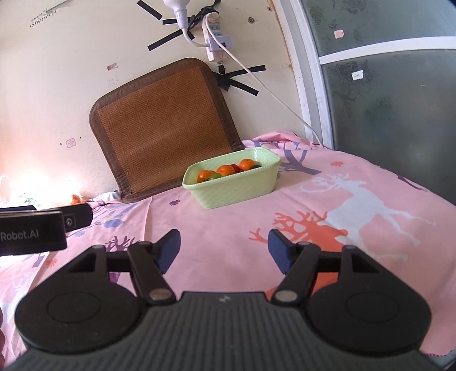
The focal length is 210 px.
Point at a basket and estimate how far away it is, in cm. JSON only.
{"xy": [257, 182], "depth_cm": 33.5}
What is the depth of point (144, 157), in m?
0.569
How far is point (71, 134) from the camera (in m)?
0.509
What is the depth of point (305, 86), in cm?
58.8
